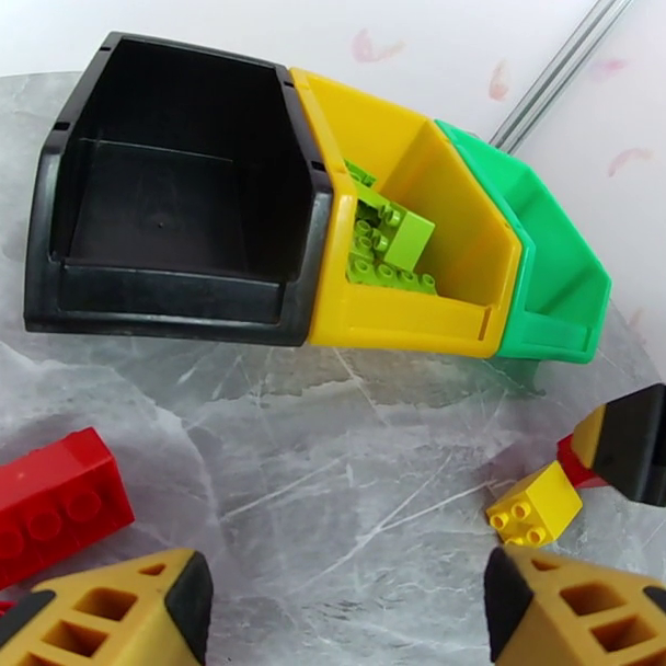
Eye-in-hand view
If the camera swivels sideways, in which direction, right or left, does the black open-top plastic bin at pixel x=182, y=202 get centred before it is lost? left
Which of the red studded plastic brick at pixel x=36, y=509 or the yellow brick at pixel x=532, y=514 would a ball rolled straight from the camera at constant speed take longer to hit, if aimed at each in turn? the yellow brick
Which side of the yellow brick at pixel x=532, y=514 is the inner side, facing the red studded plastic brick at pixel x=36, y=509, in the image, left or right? left
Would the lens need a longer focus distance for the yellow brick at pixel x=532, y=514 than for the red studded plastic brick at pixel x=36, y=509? yes
